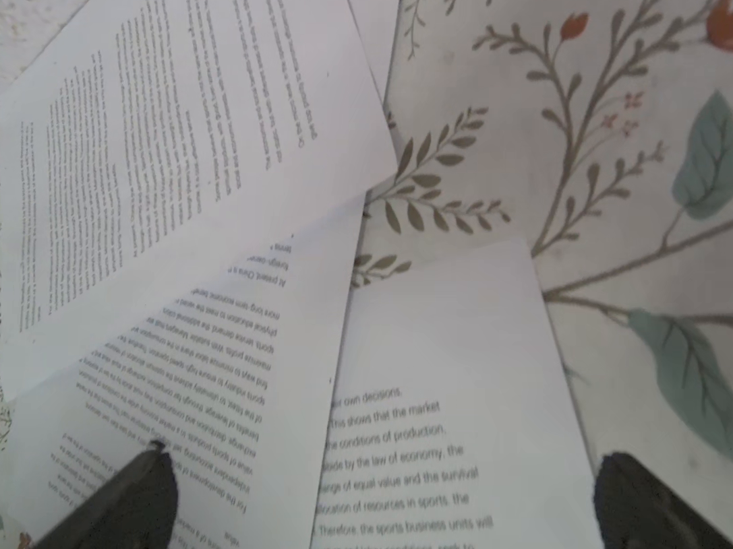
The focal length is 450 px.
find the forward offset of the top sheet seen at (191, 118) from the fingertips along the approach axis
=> Around 17.0 centimeters forward.
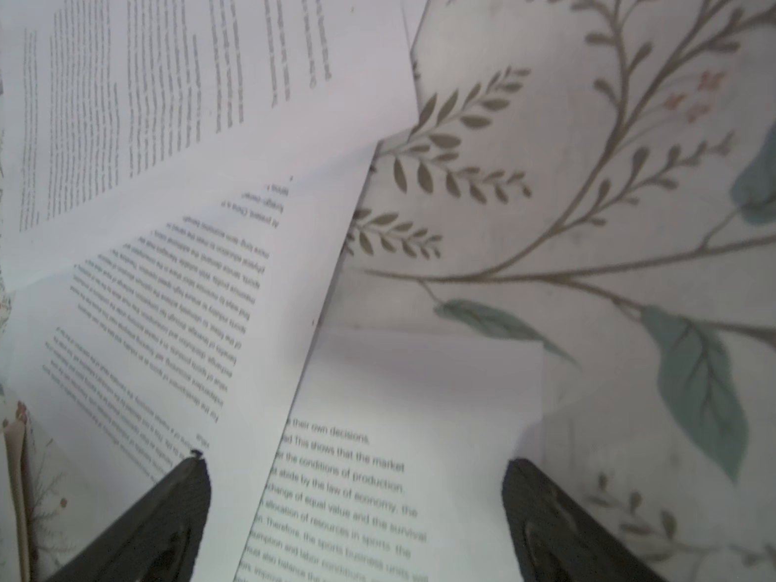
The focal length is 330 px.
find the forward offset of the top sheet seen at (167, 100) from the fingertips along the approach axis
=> Around 13.9 centimeters forward.
